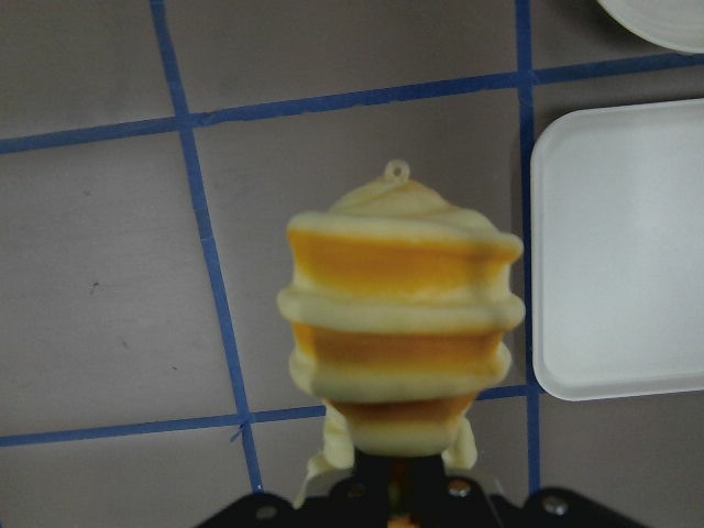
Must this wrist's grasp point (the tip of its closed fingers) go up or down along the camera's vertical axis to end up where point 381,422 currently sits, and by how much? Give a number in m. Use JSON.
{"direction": "up", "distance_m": 0.019}

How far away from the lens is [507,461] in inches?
17.25

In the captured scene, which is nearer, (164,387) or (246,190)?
(246,190)

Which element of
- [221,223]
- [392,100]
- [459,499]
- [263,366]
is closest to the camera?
[459,499]

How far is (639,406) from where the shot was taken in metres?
0.422

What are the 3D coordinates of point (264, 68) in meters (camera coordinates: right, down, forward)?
(-0.061, -0.134, 0.350)

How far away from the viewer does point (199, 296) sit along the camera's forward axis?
0.397 metres

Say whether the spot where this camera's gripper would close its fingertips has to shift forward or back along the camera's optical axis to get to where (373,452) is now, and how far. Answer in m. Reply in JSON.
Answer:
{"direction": "back", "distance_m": 0.028}

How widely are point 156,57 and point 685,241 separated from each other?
1.321ft

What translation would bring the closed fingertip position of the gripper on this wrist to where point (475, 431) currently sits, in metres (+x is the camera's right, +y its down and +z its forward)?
(0.090, 0.083, 0.270)

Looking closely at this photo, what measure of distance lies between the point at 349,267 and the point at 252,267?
28.0cm

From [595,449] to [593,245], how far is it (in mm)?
181

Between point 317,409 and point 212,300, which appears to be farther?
point 317,409

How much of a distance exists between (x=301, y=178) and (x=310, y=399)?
0.596ft

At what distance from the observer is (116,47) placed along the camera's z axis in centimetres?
34.6

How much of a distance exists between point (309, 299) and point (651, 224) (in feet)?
1.130

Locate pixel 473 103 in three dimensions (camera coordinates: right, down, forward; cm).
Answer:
(8.3, -11.1, 35.5)

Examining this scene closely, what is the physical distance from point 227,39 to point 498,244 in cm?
29.1

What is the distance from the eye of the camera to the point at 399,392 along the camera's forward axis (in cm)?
12.0

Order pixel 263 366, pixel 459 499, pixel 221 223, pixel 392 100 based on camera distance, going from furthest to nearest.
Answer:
pixel 263 366, pixel 221 223, pixel 392 100, pixel 459 499

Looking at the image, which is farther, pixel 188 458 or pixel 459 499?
pixel 188 458

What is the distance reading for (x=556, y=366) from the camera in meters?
0.411

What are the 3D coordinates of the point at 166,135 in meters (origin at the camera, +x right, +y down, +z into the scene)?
(-0.133, -0.091, 0.363)

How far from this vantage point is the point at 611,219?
0.376 metres

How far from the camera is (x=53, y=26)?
0.342 m

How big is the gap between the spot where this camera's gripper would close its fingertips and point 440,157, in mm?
251

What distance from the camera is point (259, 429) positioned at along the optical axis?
0.431 meters
